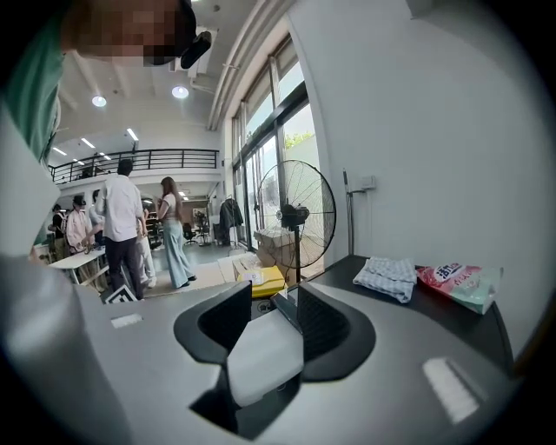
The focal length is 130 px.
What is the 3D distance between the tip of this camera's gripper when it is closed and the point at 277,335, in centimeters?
22.4

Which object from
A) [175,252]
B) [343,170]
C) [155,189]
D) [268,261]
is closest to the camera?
[343,170]

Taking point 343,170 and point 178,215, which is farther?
point 178,215

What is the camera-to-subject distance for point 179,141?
339.4cm

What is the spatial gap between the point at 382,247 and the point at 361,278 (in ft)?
1.590

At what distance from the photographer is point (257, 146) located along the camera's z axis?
236.4 centimetres

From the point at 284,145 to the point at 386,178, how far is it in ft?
5.002

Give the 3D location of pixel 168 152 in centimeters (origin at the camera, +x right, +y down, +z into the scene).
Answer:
(-349.6, -212.2, 329.0)

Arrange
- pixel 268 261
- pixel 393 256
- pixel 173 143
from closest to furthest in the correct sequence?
pixel 393 256 → pixel 268 261 → pixel 173 143

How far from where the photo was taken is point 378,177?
0.639m

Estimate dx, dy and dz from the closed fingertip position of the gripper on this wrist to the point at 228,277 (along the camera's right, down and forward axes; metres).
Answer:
(-0.751, 0.886, 1.797)

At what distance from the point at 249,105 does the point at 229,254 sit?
3.688 m

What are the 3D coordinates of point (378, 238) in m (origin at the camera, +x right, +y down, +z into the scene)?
(0.618, 0.124, 0.676)

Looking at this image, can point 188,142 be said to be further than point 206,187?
No

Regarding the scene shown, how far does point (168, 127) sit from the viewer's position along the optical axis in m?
3.108

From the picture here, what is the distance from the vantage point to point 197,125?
3.580 metres

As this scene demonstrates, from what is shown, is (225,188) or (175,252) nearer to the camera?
(175,252)

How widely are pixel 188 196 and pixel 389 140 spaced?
586.1 cm

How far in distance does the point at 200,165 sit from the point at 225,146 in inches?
46.51

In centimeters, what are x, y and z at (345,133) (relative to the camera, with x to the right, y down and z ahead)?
(47.7, -58.4, 75.6)

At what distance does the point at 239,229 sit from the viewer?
3.636 meters

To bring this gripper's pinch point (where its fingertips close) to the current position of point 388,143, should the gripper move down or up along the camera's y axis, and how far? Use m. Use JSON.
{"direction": "up", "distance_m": 0.471}

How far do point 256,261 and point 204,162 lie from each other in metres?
3.959

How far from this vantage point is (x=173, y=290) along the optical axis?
1457 millimetres

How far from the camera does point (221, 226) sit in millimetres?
2994

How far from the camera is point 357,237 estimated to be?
0.790 m

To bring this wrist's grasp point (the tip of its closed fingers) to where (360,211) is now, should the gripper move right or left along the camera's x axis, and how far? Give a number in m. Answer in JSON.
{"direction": "right", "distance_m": 0.551}
